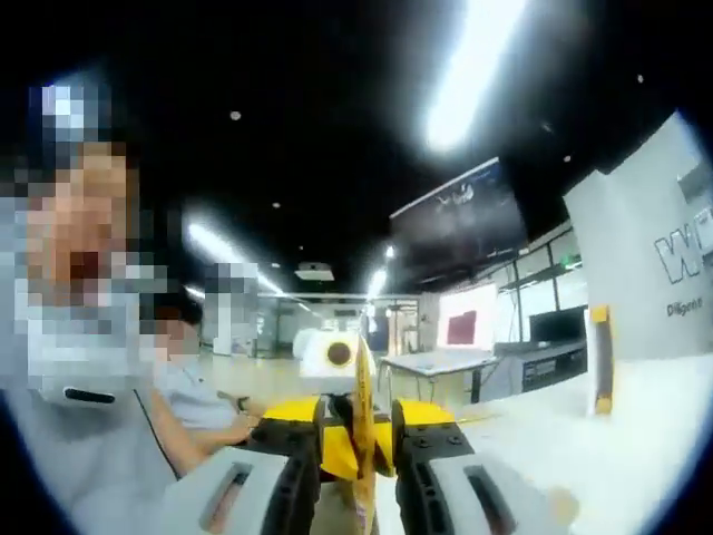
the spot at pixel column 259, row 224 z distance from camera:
3.22 metres
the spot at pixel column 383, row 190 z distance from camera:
2.61 metres
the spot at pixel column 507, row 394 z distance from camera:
1.75 metres
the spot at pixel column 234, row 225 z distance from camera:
3.15 metres
